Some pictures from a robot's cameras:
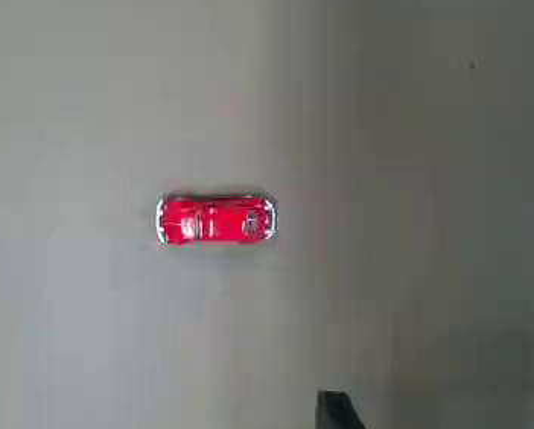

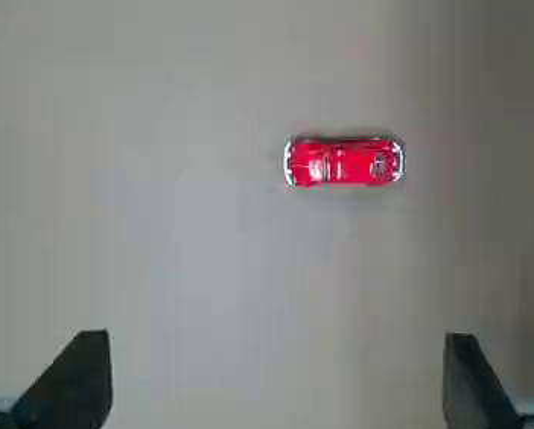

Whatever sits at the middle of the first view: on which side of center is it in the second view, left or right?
right
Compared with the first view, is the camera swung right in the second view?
no
